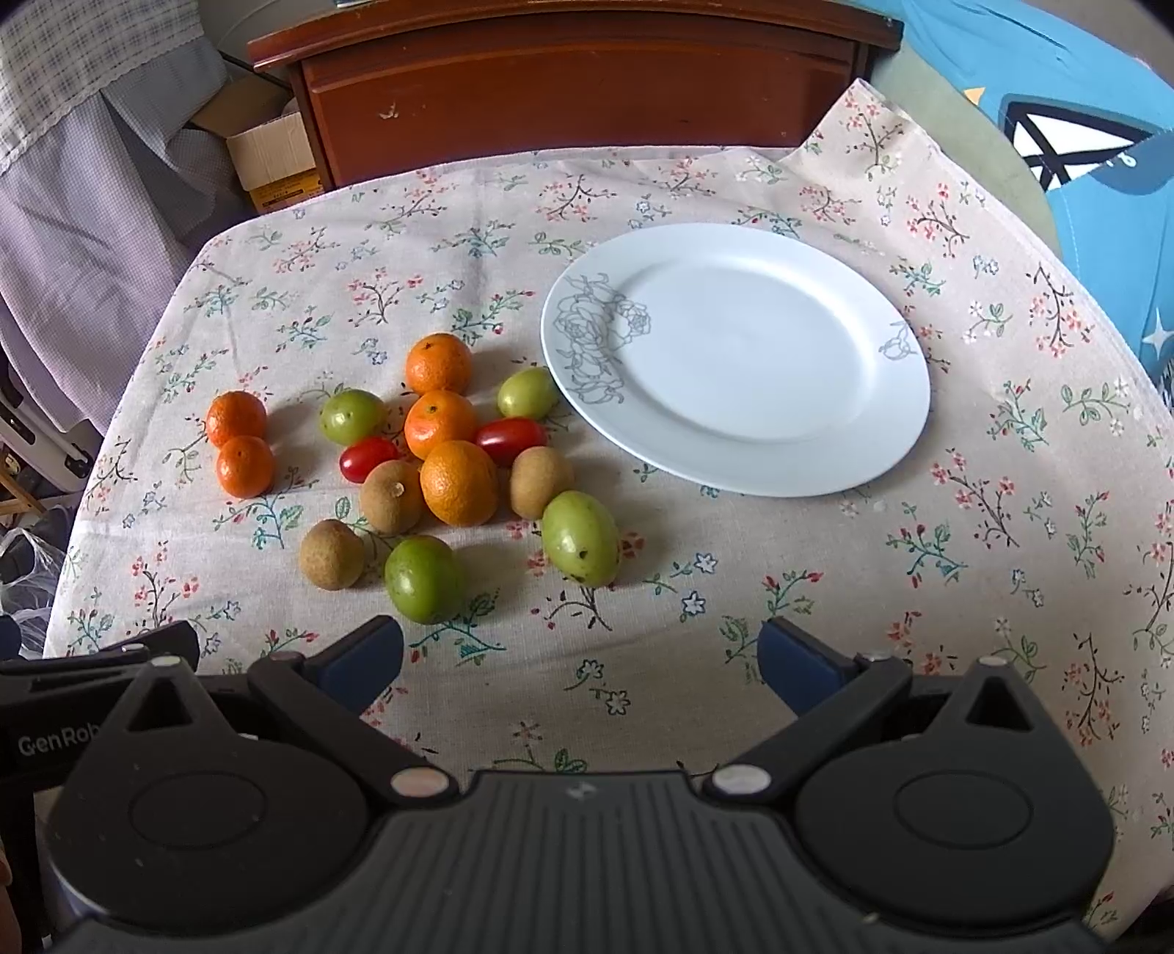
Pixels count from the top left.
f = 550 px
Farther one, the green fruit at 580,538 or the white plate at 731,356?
white plate
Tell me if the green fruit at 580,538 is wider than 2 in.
No.
